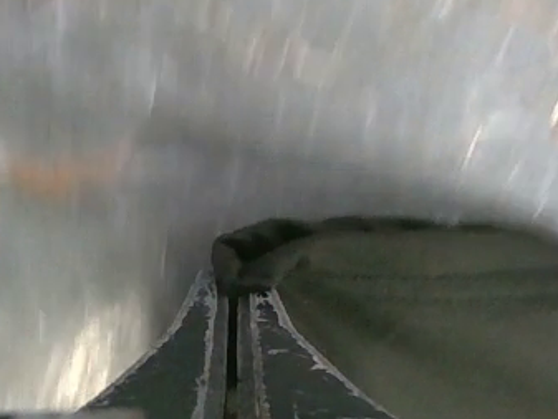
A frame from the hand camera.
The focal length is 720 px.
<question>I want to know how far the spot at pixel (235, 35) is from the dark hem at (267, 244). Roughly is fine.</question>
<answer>around 0.05 m</answer>
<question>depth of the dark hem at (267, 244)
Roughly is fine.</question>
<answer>around 0.18 m</answer>
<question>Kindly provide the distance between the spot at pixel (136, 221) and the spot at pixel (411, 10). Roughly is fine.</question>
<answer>around 0.09 m</answer>
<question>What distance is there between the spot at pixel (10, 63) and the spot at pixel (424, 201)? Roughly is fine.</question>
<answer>around 0.11 m</answer>
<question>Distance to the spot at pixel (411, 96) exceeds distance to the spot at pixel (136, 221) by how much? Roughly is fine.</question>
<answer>around 0.03 m</answer>
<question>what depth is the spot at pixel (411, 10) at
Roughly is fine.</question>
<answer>around 0.19 m</answer>
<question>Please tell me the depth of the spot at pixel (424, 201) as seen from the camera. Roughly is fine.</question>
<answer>around 0.20 m</answer>
